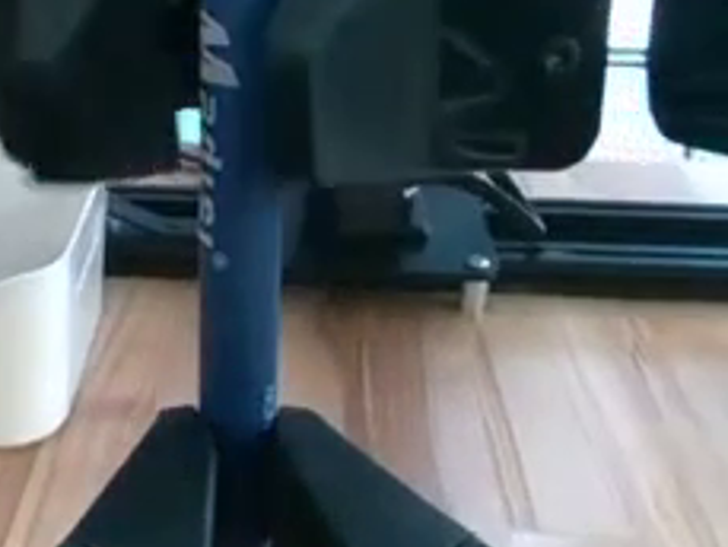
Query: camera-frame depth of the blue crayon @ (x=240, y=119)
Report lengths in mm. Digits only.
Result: 97
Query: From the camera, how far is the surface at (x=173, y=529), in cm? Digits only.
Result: 7.5
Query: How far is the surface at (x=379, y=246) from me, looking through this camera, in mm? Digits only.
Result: 519
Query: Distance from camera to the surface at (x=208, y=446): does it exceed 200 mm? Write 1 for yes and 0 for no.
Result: 0
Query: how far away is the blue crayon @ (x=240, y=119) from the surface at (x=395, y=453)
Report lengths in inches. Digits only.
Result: 12.9
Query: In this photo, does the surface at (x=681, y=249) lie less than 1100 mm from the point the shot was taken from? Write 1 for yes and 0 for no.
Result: 1
